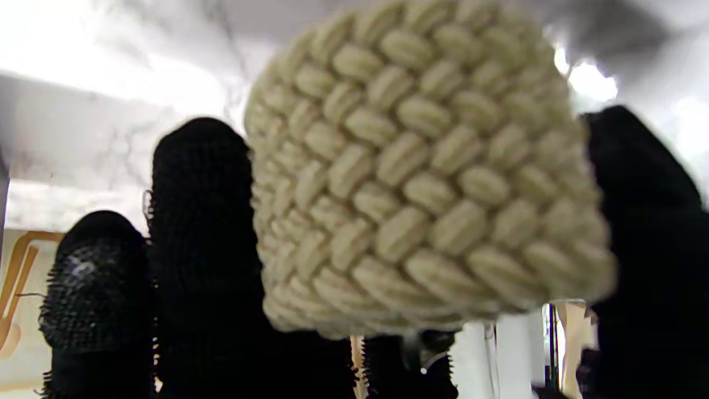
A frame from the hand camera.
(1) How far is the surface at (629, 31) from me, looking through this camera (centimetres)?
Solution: About 11.9 cm from the camera.
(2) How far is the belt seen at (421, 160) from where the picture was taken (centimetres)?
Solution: It's roughly 5.9 cm from the lens.
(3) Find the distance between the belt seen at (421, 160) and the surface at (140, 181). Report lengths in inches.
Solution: About 9.2 in apart.
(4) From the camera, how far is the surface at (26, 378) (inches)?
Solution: I'd say 18.3 in.
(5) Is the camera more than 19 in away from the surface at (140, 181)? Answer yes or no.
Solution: No.
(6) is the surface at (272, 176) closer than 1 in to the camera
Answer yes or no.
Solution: No.
